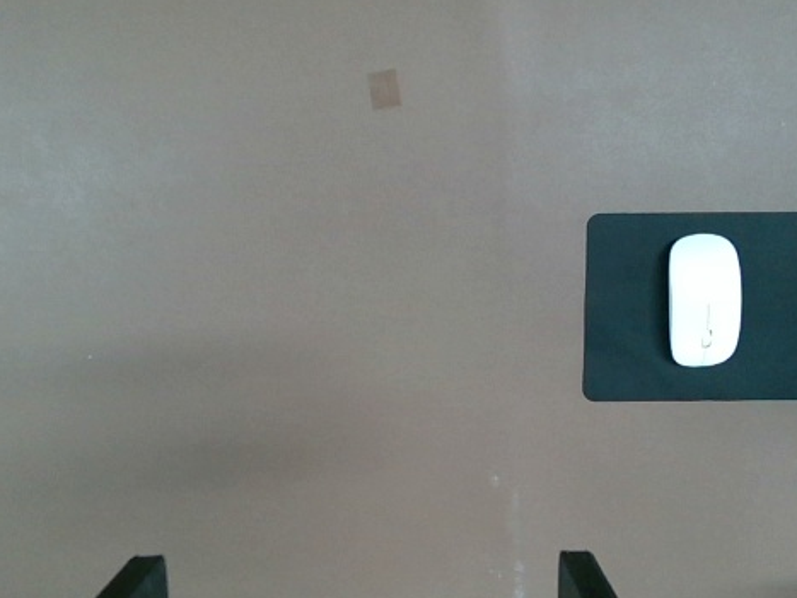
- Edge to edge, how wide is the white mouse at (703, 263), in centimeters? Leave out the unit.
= 5.9
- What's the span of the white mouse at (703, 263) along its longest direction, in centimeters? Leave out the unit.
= 11.0
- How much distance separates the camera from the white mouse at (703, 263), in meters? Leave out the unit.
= 0.544
